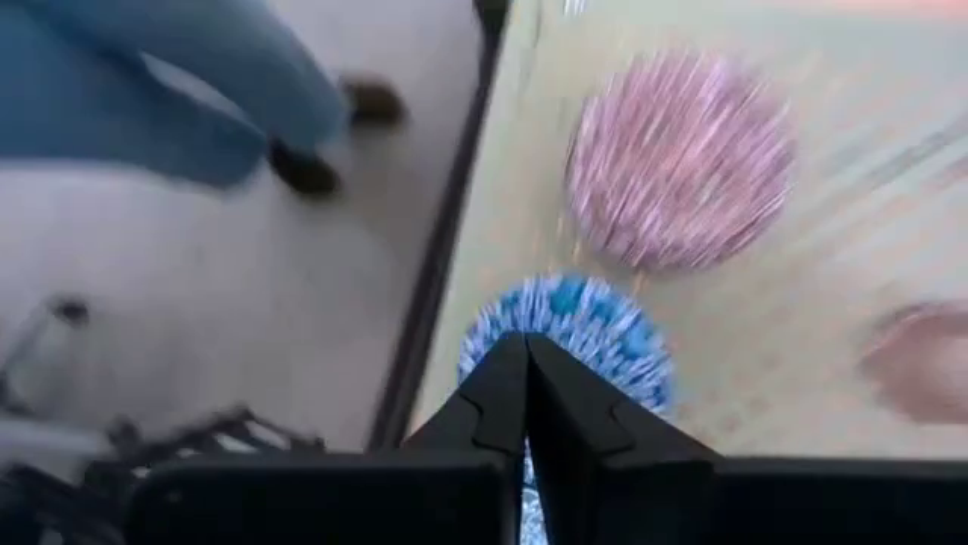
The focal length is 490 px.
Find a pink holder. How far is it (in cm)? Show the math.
Position in the image: (682, 155)
Edge pixels: (571, 145), (789, 181)
Apparent size = √((789 − 571)² + (181 − 145)²) = 221 px
Actual size ≈ 6.2 cm
Depth = focal length × actual size / apparent size = 490 × 6.2 / 221 = 13.7 cm
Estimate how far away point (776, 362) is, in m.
0.168
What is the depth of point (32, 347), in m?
1.361
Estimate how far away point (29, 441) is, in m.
1.247
